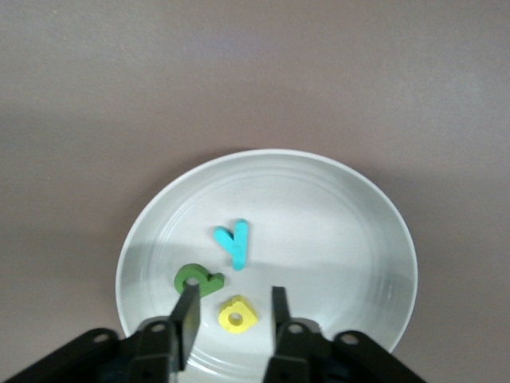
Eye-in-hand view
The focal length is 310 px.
My fingers vs the beige plate at [382, 215]: how far apart, left to right in m?
Answer: right 0.092 m
Would moving the gripper 0.02 m in its pointing direction leave it still before the beige plate at [382, 215]?
Answer: yes
Wrist camera view: which way, up or down, to aim the gripper at the beige plate at [382, 215]?
Answer: up
